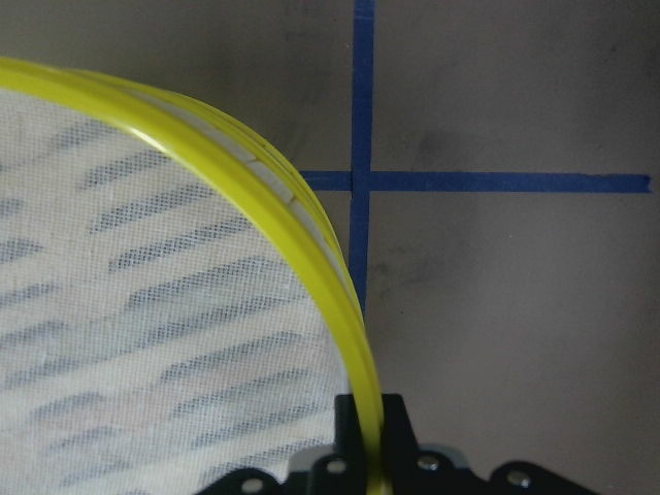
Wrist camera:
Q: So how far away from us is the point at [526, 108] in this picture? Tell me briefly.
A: The distance between the lens and the point at [526, 108] is 23.9cm.
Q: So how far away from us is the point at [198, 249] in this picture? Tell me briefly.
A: The distance between the lens and the point at [198, 249] is 17.6cm.
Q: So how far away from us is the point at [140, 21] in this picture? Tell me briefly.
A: The distance between the lens and the point at [140, 21] is 22.2cm.
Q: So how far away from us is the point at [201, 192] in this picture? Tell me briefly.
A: The distance between the lens and the point at [201, 192] is 16.9cm.
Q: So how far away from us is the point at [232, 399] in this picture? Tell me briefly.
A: The distance between the lens and the point at [232, 399] is 18.7cm.
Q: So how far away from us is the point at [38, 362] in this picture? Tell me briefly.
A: The distance between the lens and the point at [38, 362] is 18.9cm.
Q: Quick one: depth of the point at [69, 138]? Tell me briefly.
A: The estimated depth of the point at [69, 138] from the camera is 16.5cm.
